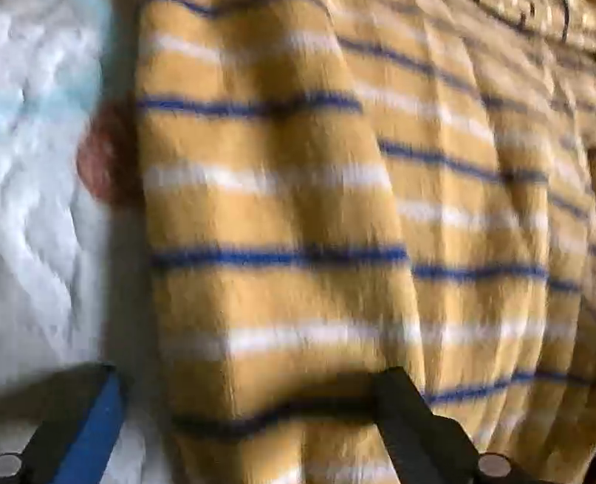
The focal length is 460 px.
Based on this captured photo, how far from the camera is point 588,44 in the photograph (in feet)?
0.950

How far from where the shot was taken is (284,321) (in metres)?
0.109

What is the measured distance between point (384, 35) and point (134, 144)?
4.05 inches

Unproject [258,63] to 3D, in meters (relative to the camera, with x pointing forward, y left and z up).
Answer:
(0.123, 0.010, 0.052)

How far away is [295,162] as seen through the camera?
0.117 metres

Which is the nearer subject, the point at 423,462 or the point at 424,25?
the point at 423,462

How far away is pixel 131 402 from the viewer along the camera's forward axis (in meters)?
0.109

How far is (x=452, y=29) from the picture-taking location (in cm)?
19.3

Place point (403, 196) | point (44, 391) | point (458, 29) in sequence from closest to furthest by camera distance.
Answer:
point (44, 391) < point (403, 196) < point (458, 29)

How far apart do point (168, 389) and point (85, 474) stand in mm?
34

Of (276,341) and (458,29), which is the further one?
(458,29)

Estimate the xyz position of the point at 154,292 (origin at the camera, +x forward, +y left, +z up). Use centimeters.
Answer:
(10.7, 3.5, -1.2)

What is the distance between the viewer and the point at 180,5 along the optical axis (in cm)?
12.5

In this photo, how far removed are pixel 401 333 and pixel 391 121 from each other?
69 mm

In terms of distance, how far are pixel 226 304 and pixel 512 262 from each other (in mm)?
110

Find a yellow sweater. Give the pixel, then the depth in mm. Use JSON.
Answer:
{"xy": [329, 173], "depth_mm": 115}

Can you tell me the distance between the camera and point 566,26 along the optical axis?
0.919ft

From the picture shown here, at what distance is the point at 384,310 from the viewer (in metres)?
0.114
